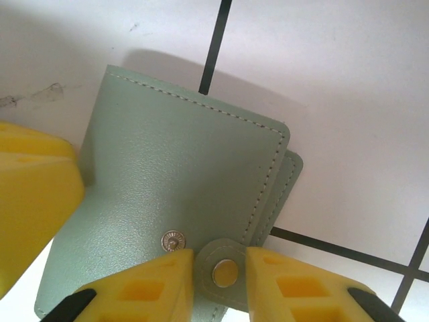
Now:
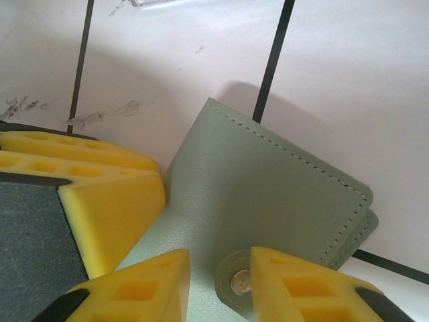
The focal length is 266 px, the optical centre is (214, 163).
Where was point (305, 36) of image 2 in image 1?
[248, 19]
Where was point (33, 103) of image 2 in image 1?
out of view
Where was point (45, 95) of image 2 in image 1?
out of view
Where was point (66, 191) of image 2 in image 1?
out of view
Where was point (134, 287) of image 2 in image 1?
on the gripper
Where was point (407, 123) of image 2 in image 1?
[343, 112]
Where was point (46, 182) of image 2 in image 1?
out of view
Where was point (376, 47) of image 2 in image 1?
[316, 35]
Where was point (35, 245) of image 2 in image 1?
out of view
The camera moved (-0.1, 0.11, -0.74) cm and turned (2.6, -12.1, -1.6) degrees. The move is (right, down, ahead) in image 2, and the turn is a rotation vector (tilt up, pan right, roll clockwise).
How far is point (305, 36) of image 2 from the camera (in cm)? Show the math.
In image 1: (248, 19)
Lens distortion: small
Corrected for the turn = (248, 19) rotated by (-2.6, 12.1, 1.6) degrees = (310, 29)
Parallax in y = 29 - 36 = -7 px, too small to triangulate
Depth ≈ 10.4 cm
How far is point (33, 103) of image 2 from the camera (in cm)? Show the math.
In image 1: out of view, so can't triangulate
Depth ≈ 15.5 cm
